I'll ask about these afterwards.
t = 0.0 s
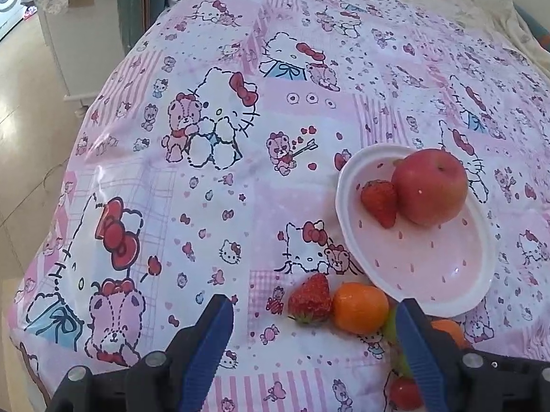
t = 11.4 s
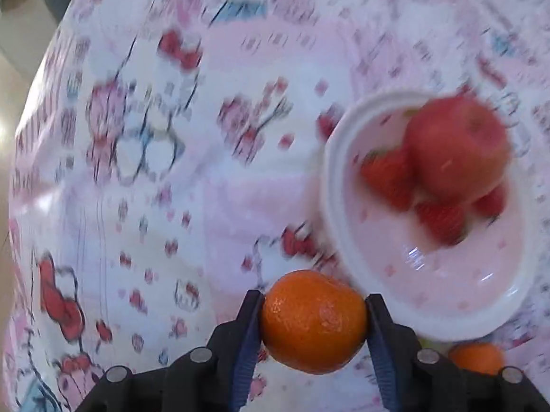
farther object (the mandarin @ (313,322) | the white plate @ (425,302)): the white plate
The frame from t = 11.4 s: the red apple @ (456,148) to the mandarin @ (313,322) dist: 14 centimeters
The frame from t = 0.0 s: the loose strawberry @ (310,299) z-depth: 21 centimeters
